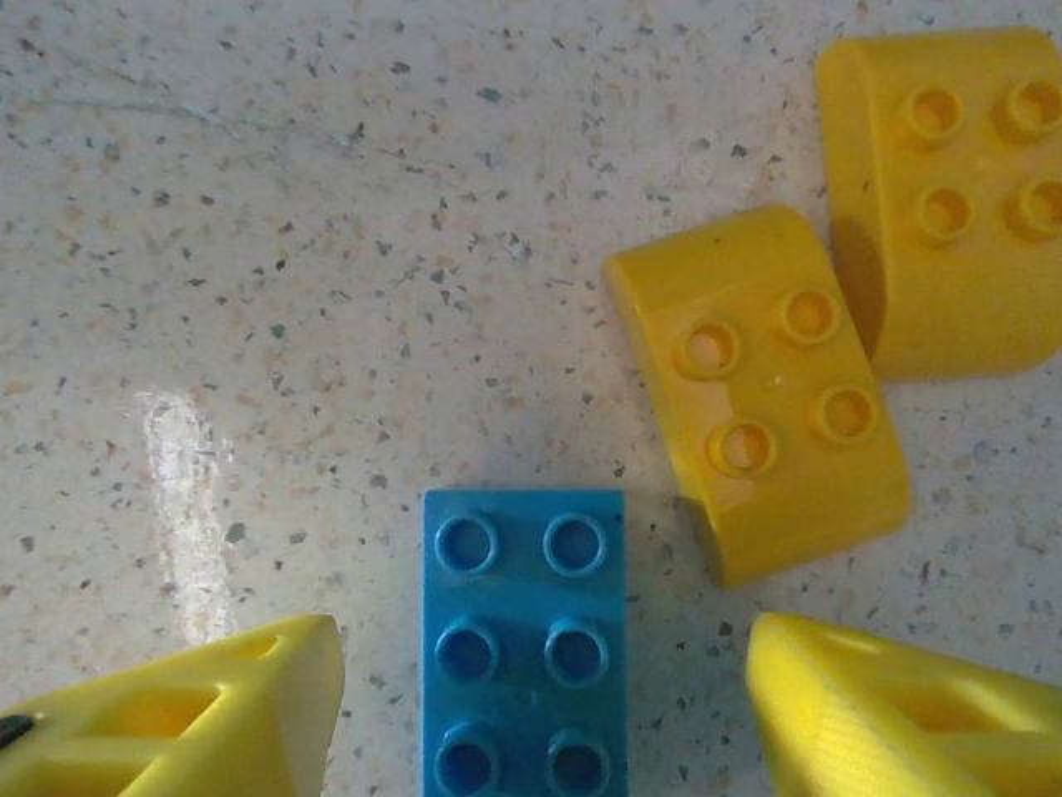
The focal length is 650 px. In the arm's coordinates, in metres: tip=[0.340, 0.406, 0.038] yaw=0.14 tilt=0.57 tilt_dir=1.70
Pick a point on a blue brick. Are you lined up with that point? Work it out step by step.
Blue brick: at (523, 638)
Where the gripper would land: (542, 639)
Offset right in the image ≈ -0.002 m
Offset up in the image ≈ 0.000 m
Image right, in the arm's axes = (cos(yaw), sin(yaw)) = (cos(0.14), sin(0.14)) = (0.990, 0.140)
Image up, in the arm's axes = (-sin(yaw), cos(yaw)) = (-0.140, 0.990)
Move = offset right · image right + offset up · image up = -0.002 · (0.990, 0.140) + 0.000 · (-0.140, 0.990) = (-0.002, 0.000) m
Goal = tip + move = (0.340, 0.406) + (-0.002, 0.000) = (0.338, 0.406) m
Length of the move = √((-0.002)² + 0.000²) = 0.002 m
Lined up (within 0.02 m)? 0.002 < 0.02, so yes
